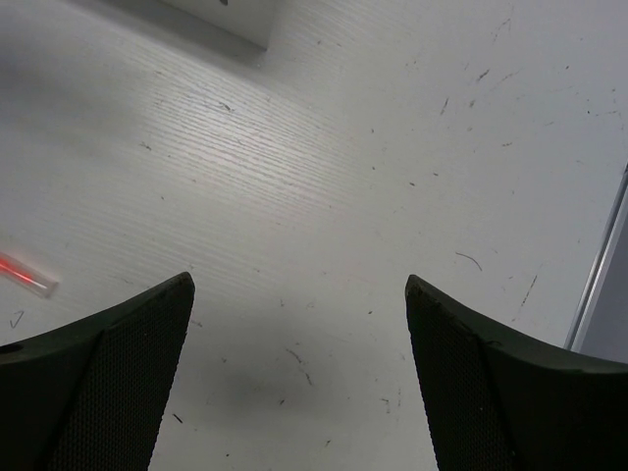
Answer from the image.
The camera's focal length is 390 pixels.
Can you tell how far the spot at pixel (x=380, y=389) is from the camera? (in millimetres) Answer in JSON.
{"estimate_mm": 306}
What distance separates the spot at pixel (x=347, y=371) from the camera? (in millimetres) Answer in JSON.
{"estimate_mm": 300}
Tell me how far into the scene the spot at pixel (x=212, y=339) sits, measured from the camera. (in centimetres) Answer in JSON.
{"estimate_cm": 27.7}
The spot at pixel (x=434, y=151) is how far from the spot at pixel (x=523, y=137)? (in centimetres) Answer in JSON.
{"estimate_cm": 8.5}
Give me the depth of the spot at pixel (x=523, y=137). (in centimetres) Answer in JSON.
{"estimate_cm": 32.3}
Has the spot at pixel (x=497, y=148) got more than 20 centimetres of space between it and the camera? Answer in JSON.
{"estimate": true}
